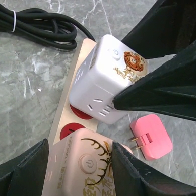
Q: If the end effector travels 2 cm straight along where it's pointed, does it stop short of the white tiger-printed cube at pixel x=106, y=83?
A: yes
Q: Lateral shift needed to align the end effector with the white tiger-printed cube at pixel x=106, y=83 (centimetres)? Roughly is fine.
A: 2 cm right
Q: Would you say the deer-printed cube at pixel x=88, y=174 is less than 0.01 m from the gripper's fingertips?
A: no
